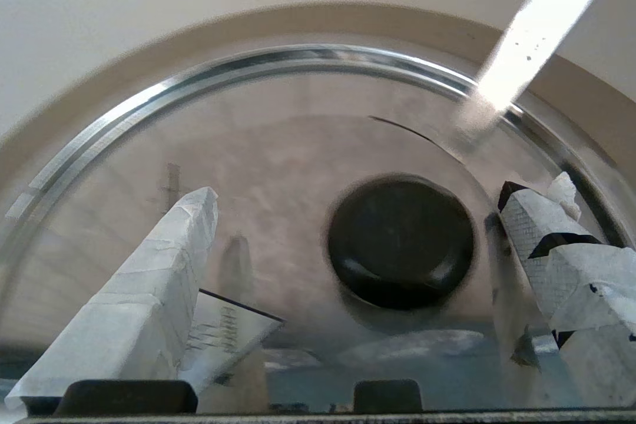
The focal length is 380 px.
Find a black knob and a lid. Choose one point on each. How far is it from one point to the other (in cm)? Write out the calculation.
Black knob: at (400, 241), depth: about 11.3 cm
Lid: at (278, 159), depth: about 16.0 cm
Offset across the image: about 5.3 cm
Depth offset = 16.0 - 11.3 = 4.7 cm
Straight-line distance = sqrt(offset across the image^2 + depth offset^2) = sqrt(5.3^2 + 4.7^2) = 7.1 cm
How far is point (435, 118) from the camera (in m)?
0.164
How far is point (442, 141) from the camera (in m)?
0.159
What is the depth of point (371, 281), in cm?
11.0
